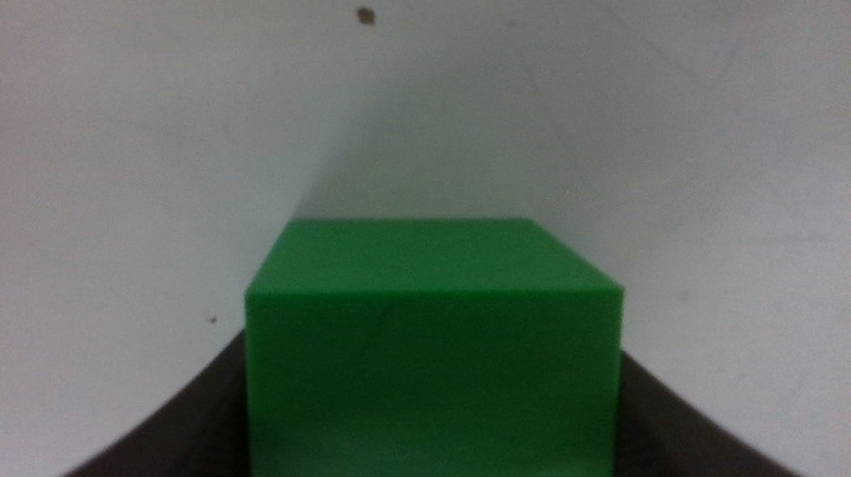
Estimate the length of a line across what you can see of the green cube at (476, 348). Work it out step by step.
True span: about 5.4 cm
Endpoints: (246, 348), (618, 348)
Apparent span = 618 - 246 = 372 px
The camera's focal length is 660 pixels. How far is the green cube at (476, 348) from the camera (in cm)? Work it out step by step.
Depth = focal length * true span / apparent span = 660 * 5.4 / 372 = 9.6 cm
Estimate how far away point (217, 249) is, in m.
0.15
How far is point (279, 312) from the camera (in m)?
0.09
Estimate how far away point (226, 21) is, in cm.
13.7
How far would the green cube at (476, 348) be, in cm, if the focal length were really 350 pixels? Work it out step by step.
Depth = focal length * true span / apparent span = 350 * 5.4 / 372 = 5.1 cm
